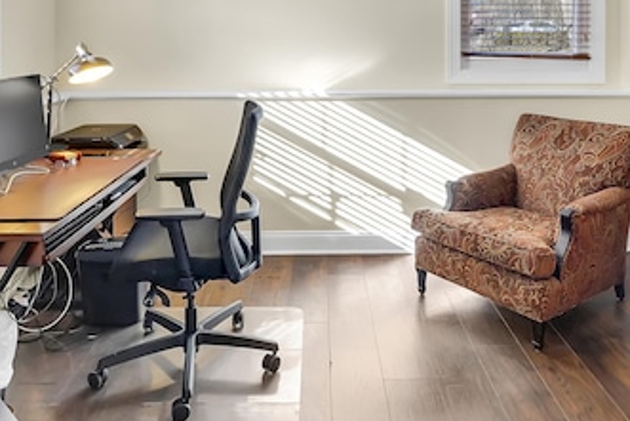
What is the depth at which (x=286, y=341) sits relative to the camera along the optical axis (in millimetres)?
3488

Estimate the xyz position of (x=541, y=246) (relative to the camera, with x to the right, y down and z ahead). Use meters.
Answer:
(0.93, 0.15, 3.50)

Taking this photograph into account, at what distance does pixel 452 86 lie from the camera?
16.4ft

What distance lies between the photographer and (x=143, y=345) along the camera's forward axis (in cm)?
302

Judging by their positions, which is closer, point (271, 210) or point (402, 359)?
point (402, 359)

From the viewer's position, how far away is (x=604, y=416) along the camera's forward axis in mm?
2763

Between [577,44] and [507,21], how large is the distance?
43 centimetres

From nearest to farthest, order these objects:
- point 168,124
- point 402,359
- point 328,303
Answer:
1. point 402,359
2. point 328,303
3. point 168,124

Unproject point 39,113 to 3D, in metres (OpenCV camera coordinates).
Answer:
(-1.17, -0.41, 3.57)

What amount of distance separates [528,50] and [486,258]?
1.84 m

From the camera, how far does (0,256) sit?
2315 millimetres

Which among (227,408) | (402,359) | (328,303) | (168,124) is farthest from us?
(168,124)

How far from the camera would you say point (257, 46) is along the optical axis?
4.96 meters

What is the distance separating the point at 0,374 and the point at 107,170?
3.31ft

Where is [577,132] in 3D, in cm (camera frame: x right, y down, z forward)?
(125, -37, 410)

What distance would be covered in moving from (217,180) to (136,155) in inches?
44.0

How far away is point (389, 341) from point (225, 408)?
37.4 inches

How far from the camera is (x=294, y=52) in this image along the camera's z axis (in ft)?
16.3

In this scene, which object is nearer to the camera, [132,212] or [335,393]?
[335,393]

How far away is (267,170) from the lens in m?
5.08

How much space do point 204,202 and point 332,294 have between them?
3.84 feet

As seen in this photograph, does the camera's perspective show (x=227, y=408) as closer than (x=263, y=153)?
Yes

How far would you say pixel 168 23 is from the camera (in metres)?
4.93
